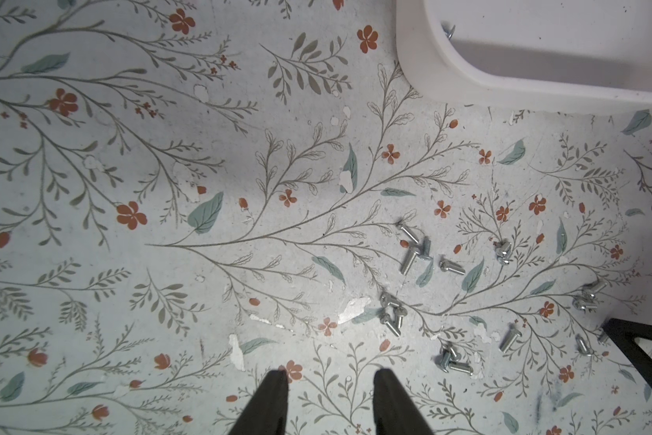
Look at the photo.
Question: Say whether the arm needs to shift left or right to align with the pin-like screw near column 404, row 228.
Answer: Confirmed: right.

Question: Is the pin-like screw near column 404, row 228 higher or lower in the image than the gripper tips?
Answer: The pin-like screw near column 404, row 228 is higher in the image.

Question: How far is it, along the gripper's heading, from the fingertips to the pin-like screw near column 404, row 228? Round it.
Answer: Around 5 inches forward.

